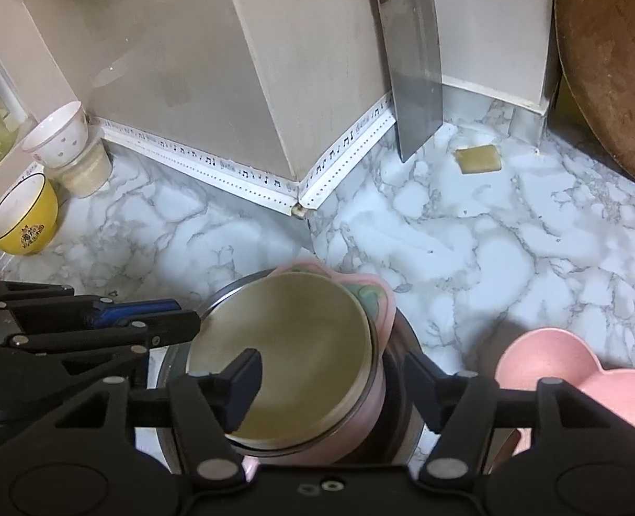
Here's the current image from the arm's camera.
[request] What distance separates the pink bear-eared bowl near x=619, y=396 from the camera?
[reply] 18.9 centimeters
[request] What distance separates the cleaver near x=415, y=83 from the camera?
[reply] 36.1 centimeters
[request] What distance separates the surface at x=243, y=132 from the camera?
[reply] 30.7 centimeters
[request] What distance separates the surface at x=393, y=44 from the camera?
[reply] 31.2 centimeters
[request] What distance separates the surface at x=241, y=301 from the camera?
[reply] 23.9 centimeters
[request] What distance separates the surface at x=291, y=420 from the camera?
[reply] 18.2 centimeters
